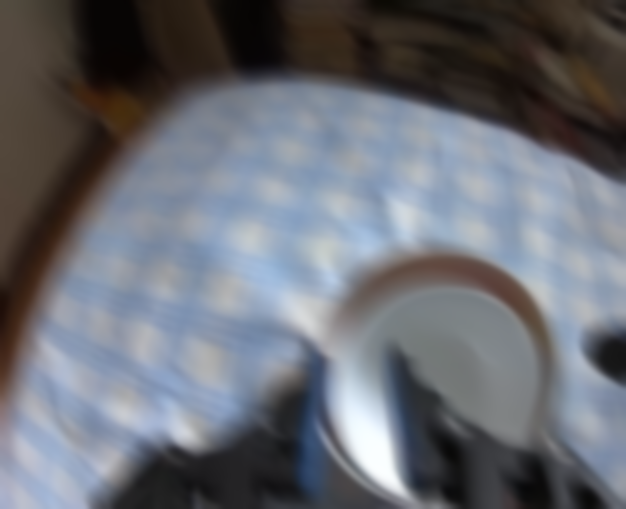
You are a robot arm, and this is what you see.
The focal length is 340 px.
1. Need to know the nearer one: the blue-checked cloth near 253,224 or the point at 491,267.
It looks like the point at 491,267 is nearer.
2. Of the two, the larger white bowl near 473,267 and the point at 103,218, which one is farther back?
The point at 103,218 is further away.
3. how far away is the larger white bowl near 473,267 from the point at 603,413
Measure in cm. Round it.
Looks like 18 centimetres.
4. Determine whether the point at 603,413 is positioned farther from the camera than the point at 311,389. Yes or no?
yes
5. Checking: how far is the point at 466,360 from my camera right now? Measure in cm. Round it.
The camera is 16 centimetres from the point at 466,360.
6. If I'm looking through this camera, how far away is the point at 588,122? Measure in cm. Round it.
91 centimetres.
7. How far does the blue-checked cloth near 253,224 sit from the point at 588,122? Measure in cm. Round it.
Estimated: 137 centimetres.
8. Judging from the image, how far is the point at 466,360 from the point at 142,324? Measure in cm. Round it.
Just about 22 centimetres.
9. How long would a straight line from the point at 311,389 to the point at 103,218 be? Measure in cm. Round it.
Best guess: 31 centimetres.
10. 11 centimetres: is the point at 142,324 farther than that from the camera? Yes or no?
yes
